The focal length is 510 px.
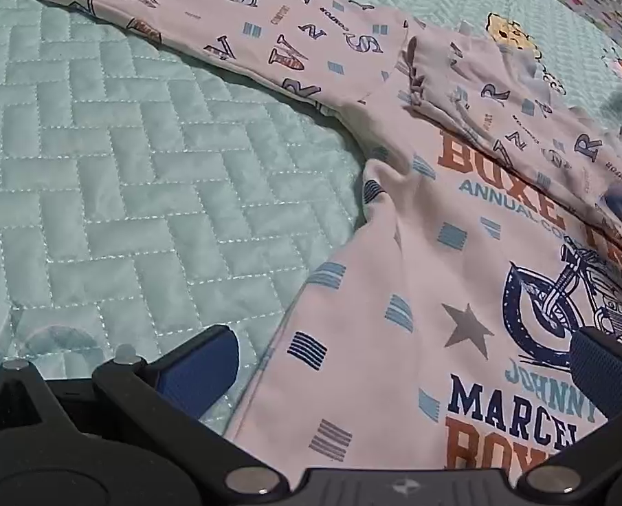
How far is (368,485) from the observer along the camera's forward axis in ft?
0.207

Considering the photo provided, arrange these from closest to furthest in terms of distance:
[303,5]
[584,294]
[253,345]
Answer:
[253,345] → [584,294] → [303,5]

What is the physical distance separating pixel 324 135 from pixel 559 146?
7.49 inches

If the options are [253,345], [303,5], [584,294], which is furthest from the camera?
[303,5]

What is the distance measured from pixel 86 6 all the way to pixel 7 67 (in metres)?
0.060

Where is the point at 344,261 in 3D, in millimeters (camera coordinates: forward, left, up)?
(190, -12, -3)

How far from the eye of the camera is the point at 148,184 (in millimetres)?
190

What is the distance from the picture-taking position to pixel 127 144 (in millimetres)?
197

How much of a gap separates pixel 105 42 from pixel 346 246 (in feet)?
0.517

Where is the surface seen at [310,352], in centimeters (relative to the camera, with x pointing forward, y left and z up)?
(16.6, 0.1, -3.2)

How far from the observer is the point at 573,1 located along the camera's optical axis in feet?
2.634

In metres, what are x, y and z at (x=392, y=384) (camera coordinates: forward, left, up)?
(0.171, -0.027, -0.045)

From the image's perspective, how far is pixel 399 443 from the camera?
0.160 meters

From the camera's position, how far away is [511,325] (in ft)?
0.692

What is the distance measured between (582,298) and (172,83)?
0.762 feet

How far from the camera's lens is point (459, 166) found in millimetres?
265

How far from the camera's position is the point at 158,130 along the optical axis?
20.7cm

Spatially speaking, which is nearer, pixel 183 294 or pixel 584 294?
pixel 183 294

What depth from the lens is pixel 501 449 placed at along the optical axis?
171mm

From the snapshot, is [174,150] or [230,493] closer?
[230,493]

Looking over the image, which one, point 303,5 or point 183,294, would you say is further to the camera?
point 303,5

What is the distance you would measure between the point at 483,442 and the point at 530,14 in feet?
1.941
